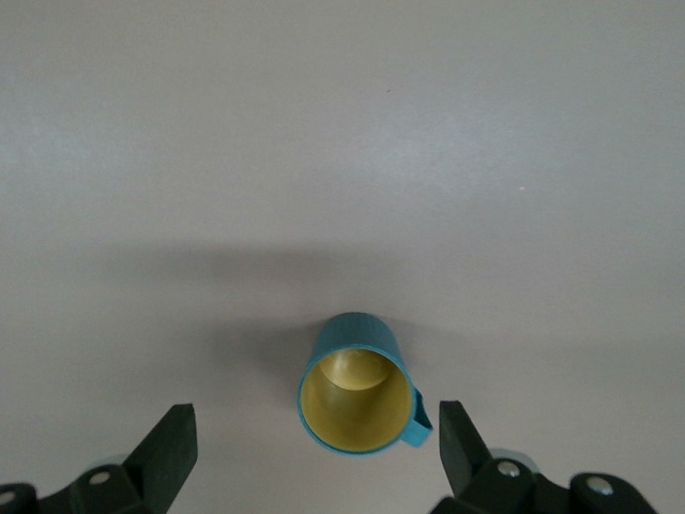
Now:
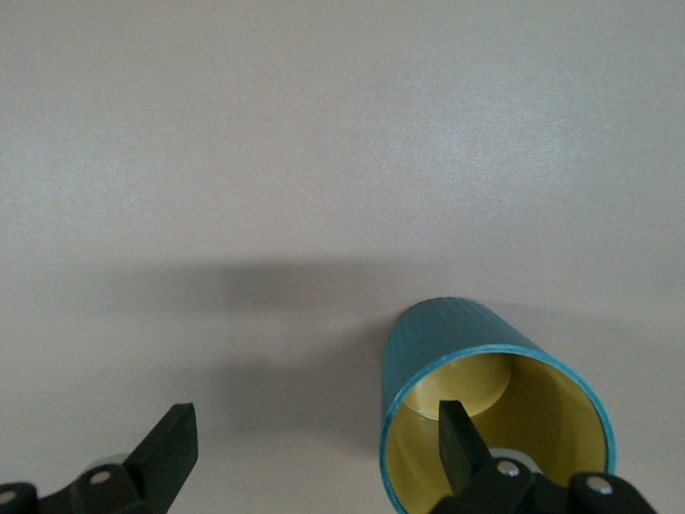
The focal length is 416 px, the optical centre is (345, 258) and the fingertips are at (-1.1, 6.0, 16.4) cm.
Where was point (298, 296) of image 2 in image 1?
[261, 281]
